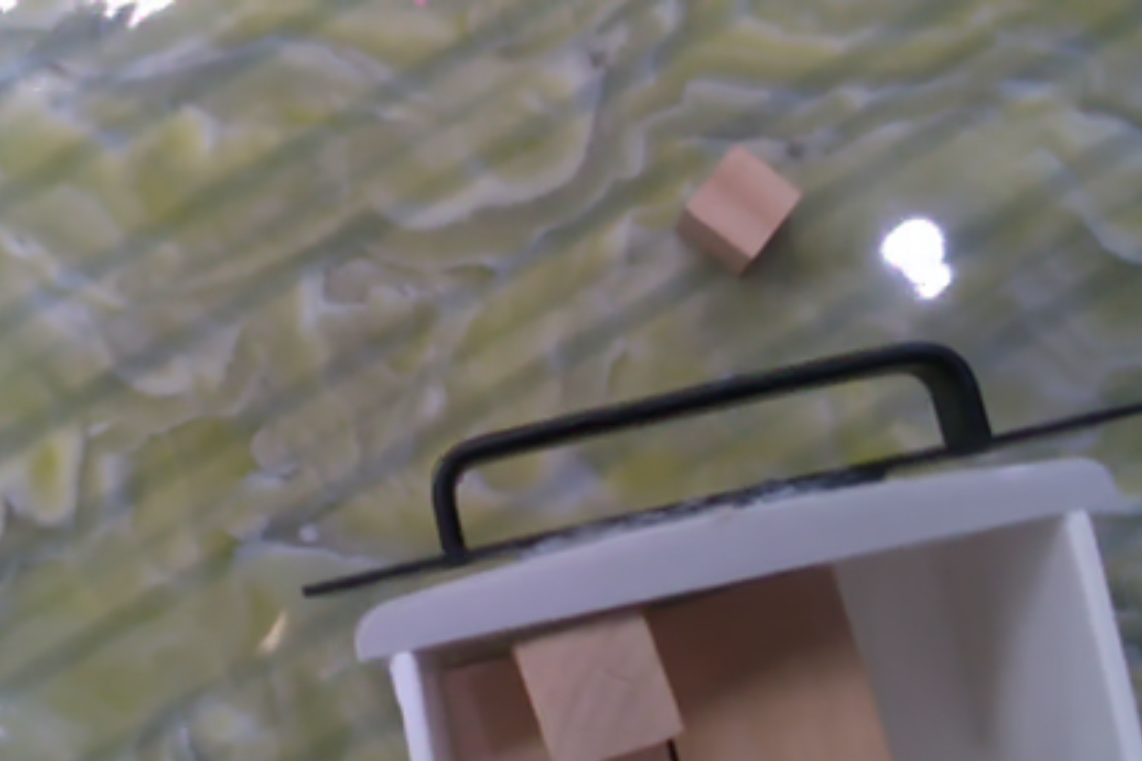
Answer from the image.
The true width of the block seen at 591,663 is 3.2 centimeters.
